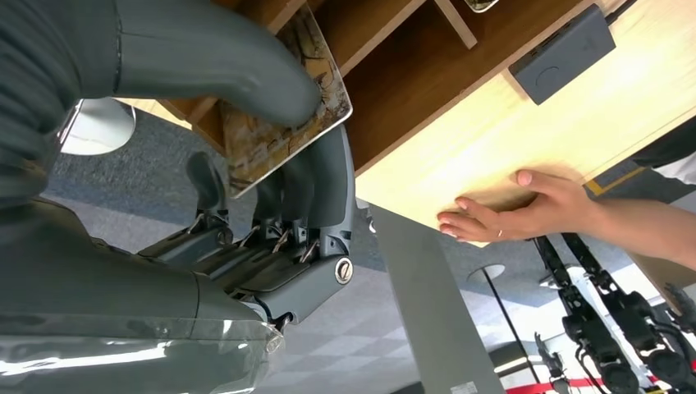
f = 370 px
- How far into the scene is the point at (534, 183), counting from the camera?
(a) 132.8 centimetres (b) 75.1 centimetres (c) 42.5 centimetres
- c
